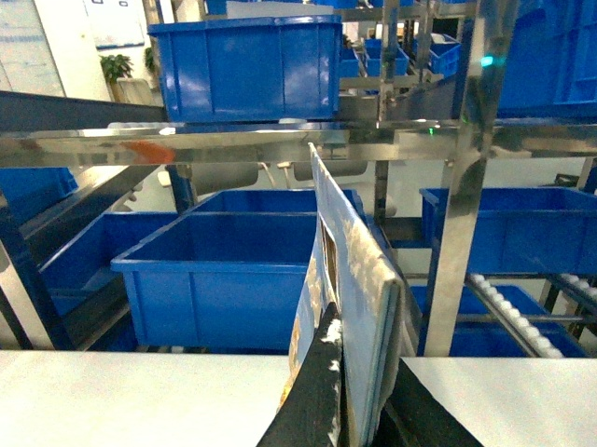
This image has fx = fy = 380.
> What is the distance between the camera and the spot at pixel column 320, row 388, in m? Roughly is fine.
Around 0.07 metres.
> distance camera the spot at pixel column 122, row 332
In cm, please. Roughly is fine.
Around 84 centimetres.
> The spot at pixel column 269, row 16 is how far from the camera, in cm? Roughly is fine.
Around 64 centimetres.
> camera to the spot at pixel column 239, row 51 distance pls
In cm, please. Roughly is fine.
Around 67 centimetres.
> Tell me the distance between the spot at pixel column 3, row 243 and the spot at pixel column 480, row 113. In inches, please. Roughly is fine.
Around 25 inches.
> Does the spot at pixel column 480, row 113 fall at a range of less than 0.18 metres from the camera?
No.
